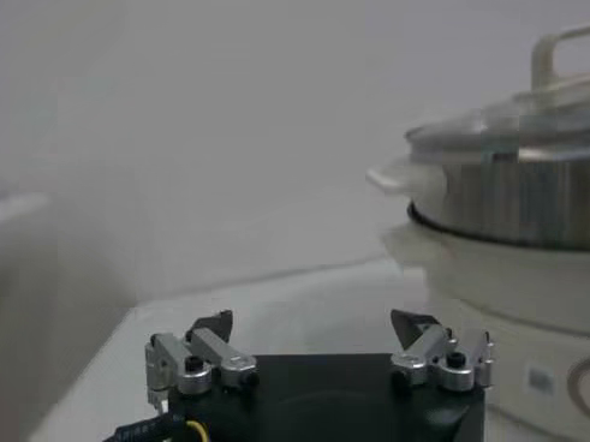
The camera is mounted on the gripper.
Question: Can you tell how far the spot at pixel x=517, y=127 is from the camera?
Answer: ~24.3 centimeters

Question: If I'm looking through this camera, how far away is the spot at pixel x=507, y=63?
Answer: ~61.0 centimeters

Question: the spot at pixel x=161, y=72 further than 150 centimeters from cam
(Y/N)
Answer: N

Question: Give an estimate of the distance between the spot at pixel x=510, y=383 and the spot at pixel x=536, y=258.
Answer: ~10.3 centimeters

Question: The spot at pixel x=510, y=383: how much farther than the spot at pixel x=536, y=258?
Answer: ~4.0 centimeters

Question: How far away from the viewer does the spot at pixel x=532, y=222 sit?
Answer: ~24.5 centimeters

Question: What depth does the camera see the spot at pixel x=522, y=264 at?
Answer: ~25.7 centimeters

